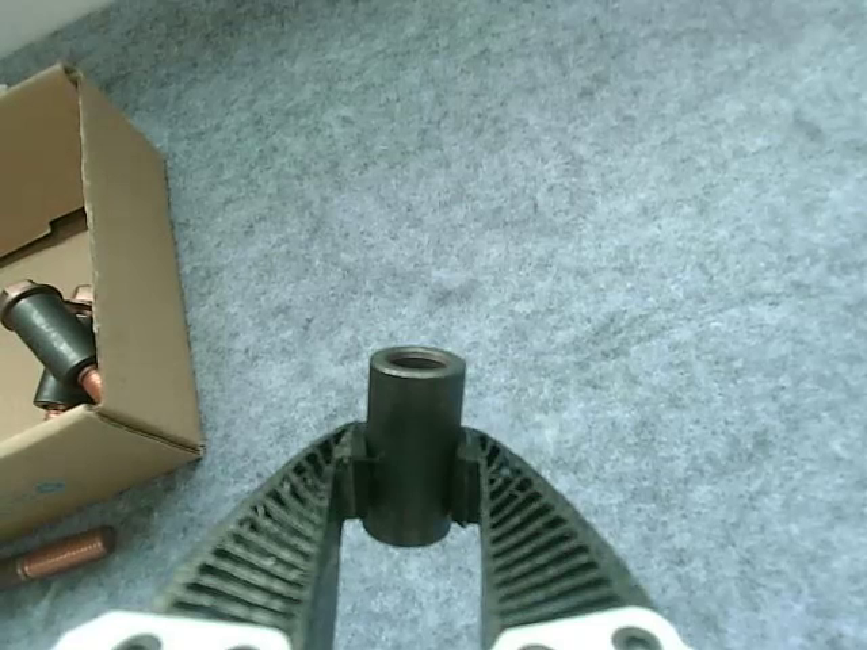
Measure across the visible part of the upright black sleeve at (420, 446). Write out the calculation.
True size ≈ 1.8 cm
Edge pixels: (367, 444), (459, 448)
Apparent size = √((459 - 367)² + (448 - 444)²) = 92 px
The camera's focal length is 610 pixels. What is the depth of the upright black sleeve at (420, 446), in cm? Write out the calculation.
Depth = focal length × true size / apparent size = 610 × 1.8 / 92 = 11.9 cm
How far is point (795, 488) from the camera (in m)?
0.16
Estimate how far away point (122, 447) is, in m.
0.18
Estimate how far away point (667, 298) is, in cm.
18.6
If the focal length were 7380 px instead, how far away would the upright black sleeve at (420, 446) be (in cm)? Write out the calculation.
Depth = focal length × true size / apparent size = 7380 × 1.8 / 92 = 144.4 cm
